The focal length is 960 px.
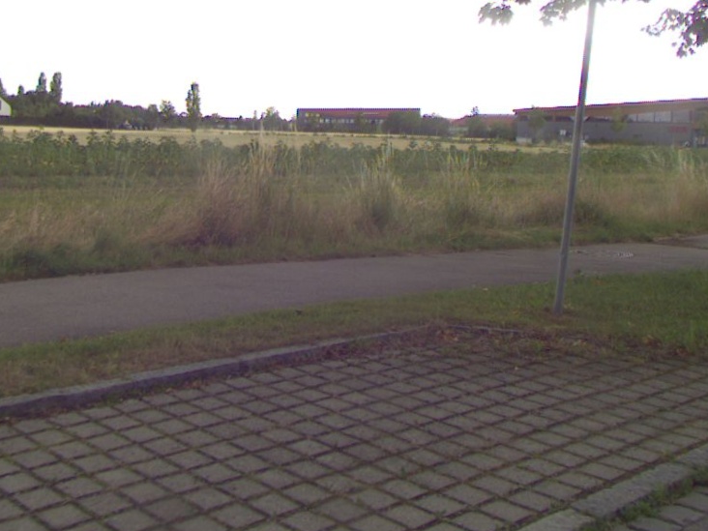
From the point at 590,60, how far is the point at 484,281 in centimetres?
206

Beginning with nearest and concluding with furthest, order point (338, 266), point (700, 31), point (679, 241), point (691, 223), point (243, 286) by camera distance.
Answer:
point (243, 286)
point (338, 266)
point (700, 31)
point (679, 241)
point (691, 223)

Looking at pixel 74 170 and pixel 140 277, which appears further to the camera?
pixel 74 170

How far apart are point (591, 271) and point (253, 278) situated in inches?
127

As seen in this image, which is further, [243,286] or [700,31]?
[700,31]

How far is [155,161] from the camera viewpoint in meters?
30.6

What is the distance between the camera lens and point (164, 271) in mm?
8684

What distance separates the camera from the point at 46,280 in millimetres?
7928

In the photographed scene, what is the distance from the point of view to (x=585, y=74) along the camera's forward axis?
7.51 metres

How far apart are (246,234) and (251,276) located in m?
1.99

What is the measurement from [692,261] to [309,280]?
4.80m

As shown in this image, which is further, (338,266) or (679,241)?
(679,241)

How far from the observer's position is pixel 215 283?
26.0 ft

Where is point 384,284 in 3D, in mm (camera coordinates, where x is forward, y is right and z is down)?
(8271, 228, 145)

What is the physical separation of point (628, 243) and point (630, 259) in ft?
8.05

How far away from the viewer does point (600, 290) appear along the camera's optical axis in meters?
8.47

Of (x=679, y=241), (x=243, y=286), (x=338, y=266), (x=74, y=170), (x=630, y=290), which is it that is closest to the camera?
(x=243, y=286)

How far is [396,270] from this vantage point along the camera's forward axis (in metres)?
9.35

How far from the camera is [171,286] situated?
7771 mm

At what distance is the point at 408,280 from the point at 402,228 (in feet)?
14.1

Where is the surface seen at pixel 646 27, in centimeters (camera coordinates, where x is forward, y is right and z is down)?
(1108, 322, -257)

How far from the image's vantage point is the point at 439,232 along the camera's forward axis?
12739 millimetres

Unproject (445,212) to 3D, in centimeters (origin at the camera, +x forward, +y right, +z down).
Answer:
(1441, 128, -77)
